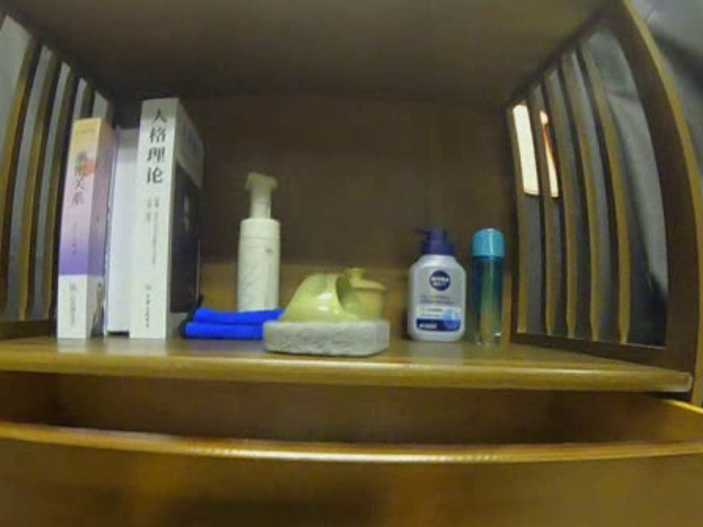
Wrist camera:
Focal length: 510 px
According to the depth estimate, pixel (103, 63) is 52.0 cm from the camera.
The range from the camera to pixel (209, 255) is 61.0 cm.
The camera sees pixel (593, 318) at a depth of 44.0 cm.
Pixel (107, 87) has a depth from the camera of 58.4 cm.
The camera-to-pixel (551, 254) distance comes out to 54.7 cm.
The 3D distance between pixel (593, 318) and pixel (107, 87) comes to 62.9 cm.
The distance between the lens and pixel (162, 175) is 44.3 cm.
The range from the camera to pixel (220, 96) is 65.8 cm.
